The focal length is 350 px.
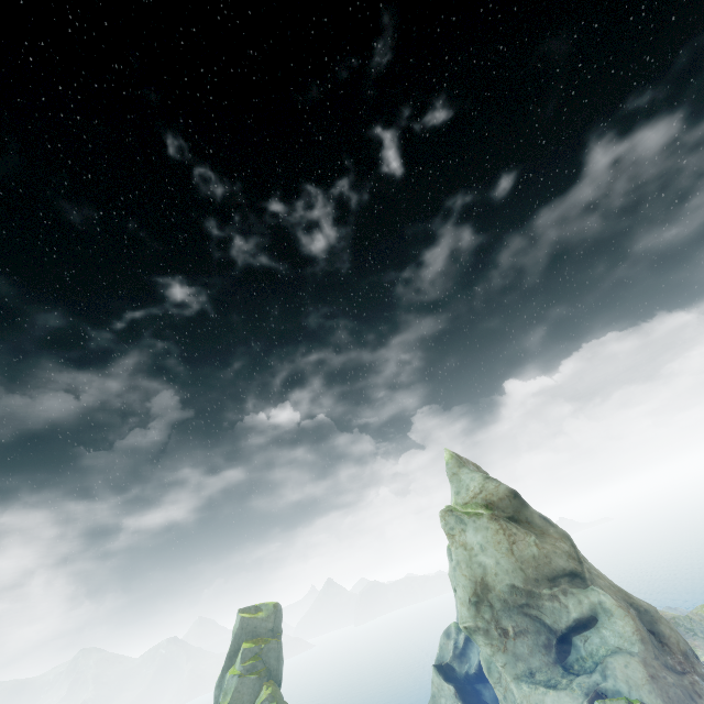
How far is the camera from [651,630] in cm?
2866

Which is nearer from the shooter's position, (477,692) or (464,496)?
(464,496)

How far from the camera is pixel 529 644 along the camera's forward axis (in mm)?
30328

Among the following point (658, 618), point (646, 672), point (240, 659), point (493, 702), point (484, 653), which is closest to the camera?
point (646, 672)

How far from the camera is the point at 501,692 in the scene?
102ft

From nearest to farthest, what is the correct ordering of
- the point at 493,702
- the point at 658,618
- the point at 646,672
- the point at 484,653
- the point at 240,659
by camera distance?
the point at 646,672, the point at 658,618, the point at 484,653, the point at 493,702, the point at 240,659

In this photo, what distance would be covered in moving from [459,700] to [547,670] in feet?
64.1

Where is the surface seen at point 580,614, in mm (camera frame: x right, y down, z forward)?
(19240, 22115, 29672)

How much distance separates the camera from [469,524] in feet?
122

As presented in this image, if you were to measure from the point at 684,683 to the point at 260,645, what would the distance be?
48051 mm

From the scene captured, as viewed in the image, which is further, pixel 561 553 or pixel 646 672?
pixel 561 553

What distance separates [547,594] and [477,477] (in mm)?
11928

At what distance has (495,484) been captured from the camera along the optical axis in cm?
3888

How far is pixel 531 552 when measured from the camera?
33375mm

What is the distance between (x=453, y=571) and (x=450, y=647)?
20.9m

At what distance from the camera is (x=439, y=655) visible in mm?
48156

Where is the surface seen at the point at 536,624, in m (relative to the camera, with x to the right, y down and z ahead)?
(16.20, 23.94, 30.95)

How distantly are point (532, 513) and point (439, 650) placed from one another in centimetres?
2749

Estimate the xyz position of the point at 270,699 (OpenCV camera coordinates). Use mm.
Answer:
(-10251, 43412, 44031)

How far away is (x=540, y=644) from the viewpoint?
99.2 ft

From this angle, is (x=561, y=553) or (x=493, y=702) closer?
(x=561, y=553)

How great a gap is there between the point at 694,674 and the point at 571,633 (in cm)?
761

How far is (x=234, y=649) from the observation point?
50406mm
